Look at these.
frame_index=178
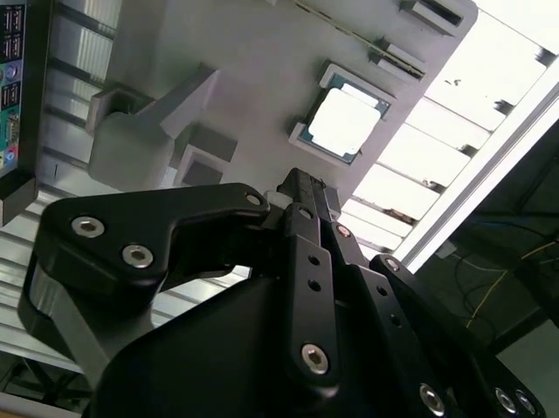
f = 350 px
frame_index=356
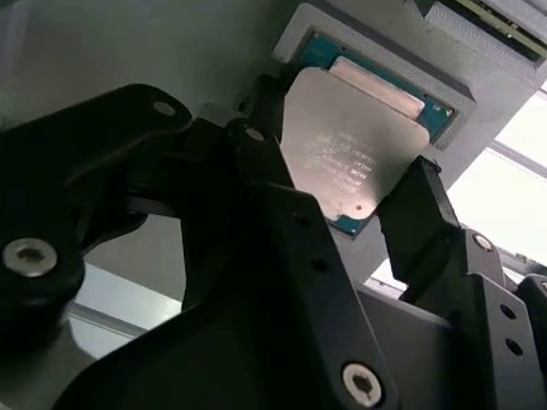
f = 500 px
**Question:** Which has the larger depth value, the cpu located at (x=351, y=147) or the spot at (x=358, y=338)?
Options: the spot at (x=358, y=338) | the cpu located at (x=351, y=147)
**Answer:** the cpu located at (x=351, y=147)

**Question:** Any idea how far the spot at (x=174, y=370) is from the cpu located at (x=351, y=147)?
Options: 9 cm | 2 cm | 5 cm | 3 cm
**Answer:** 9 cm

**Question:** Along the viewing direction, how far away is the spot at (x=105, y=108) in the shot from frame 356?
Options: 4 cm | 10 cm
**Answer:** 10 cm

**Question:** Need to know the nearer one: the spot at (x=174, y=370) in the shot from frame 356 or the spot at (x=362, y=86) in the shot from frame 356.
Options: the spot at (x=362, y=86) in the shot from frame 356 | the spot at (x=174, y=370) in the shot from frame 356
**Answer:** the spot at (x=174, y=370) in the shot from frame 356

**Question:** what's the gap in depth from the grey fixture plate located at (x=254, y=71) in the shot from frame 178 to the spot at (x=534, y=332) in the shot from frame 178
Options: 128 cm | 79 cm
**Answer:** 128 cm

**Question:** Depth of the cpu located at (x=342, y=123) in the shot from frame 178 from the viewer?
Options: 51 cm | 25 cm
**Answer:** 25 cm

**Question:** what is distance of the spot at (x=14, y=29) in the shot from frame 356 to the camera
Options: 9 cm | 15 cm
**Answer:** 15 cm

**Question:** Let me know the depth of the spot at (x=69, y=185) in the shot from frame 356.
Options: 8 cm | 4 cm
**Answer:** 8 cm

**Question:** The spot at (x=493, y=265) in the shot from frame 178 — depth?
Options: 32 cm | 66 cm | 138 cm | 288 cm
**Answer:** 138 cm

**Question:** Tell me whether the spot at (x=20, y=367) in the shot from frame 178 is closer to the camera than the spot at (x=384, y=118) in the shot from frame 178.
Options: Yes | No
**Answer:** No

